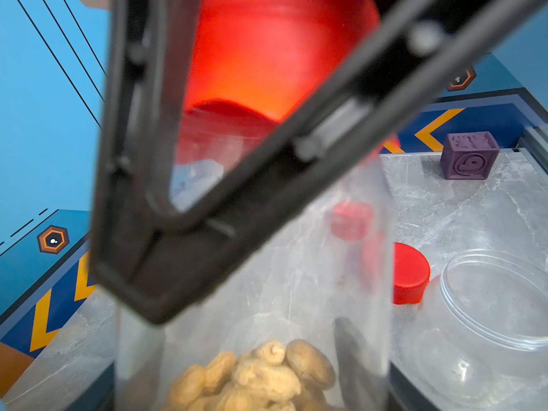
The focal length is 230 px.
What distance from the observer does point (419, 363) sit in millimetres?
256

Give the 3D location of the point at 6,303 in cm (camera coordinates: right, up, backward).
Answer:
(-40.1, -13.8, -30.7)

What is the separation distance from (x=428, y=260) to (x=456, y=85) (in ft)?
1.167

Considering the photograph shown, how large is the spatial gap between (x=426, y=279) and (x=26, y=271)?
0.567 meters

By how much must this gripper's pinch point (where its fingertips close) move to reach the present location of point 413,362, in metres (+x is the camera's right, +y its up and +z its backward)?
(0.153, -0.103, -0.161)

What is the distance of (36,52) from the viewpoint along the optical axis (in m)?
0.326

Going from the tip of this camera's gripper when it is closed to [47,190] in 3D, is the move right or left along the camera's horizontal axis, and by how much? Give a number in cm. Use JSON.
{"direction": "left", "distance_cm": 37.0}

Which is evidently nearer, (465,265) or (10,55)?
(465,265)

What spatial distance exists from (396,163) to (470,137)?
115mm

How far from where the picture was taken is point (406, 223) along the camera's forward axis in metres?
0.386

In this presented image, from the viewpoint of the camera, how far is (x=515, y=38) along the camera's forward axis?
420 mm

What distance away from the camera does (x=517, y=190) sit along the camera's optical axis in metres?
0.393

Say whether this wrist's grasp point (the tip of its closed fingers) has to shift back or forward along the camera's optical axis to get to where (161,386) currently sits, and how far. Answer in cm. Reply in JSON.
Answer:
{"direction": "back", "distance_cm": 3.0}

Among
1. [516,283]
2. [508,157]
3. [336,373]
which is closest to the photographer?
[336,373]

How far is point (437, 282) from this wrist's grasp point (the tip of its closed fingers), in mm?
165

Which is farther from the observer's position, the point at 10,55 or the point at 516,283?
the point at 10,55

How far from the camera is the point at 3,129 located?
0.974ft

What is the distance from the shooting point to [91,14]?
399 millimetres

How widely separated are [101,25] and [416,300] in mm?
684

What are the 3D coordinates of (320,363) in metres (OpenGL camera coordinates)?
(0.041, -0.136, -0.218)

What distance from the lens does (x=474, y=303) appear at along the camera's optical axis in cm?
17.7

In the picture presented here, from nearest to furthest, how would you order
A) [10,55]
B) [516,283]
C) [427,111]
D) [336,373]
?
[336,373] → [516,283] → [10,55] → [427,111]

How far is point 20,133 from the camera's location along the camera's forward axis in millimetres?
313

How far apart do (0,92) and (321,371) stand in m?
0.530

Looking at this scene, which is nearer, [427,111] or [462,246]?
[462,246]

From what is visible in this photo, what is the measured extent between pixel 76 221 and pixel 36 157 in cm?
11.8

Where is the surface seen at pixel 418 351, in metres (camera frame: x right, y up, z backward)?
(0.151, -0.145, -0.263)
